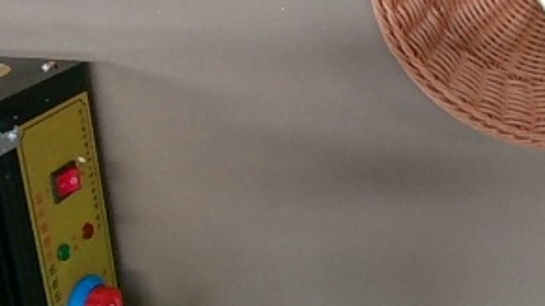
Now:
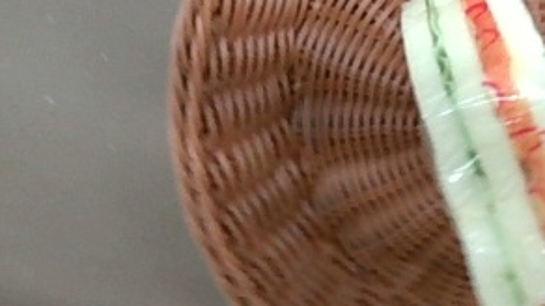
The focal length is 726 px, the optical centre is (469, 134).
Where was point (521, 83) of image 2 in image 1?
out of view
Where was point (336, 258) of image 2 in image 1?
[471, 58]
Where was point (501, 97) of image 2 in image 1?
out of view
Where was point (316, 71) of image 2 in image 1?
out of view
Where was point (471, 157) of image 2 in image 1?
out of view
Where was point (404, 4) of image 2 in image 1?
out of view
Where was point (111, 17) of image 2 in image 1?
out of view
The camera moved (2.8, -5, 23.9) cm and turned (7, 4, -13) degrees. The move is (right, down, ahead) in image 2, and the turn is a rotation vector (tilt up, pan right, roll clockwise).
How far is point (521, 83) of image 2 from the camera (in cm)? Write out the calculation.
Same point in image 1: out of view, so can't triangulate
Depth by eye ≈ 24.3 cm
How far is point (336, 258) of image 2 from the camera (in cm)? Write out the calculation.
Same point in image 1: (471, 58)
Lens distortion: small
Without the rotation = (471, 58) rotated by (-7, -4, 13) degrees = (428, 143)
Parallax in y = 143 - 258 = -115 px
Pixels from centre = 143 - 134 = 9 px
Depth = (focal length × move down - pixels from centre × move ahead) / parallax = (726 × (-5) - 9 × 23.9) / (-115) = (-3630 - 215.1) / (-115) = -3845.1 / (-115) = 33.4 cm
